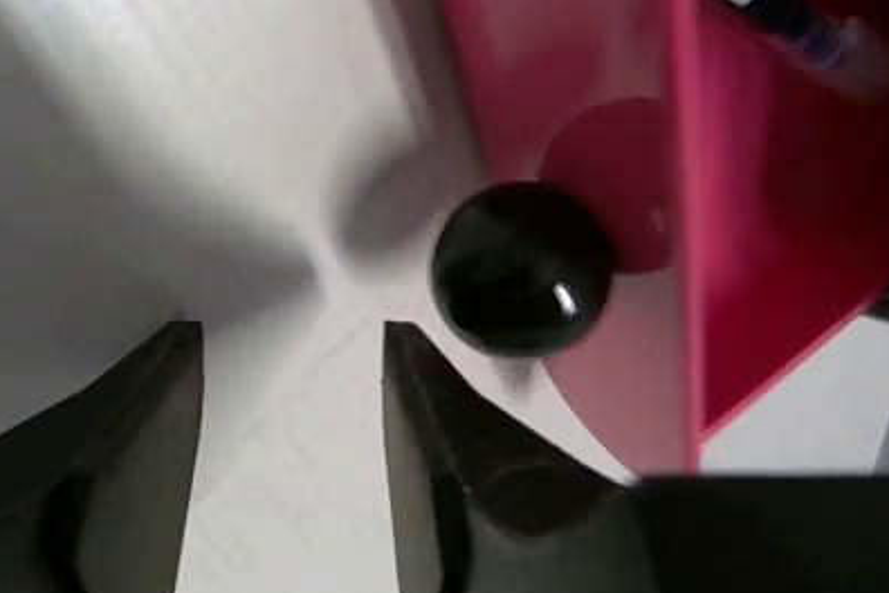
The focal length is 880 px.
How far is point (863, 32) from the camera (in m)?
0.183
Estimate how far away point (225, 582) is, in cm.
19.6
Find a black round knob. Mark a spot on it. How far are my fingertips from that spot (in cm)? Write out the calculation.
Where the fingertips would meet: at (288, 339), depth ≈ 14.9 cm
Black round knob: at (524, 263), depth ≈ 13.7 cm
Forward = object depth − fingertip depth = 13.7 − 14.9 = -1.2 cm
Right of the fingertips ≈ 3.7 cm
Down from the fingertips ≈ -1.3 cm
Straight-line distance = √(forward² + right² + down²) = √((-1.2)² + 3.7² + (-1.3)²) = 4.1 cm
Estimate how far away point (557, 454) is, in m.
0.088
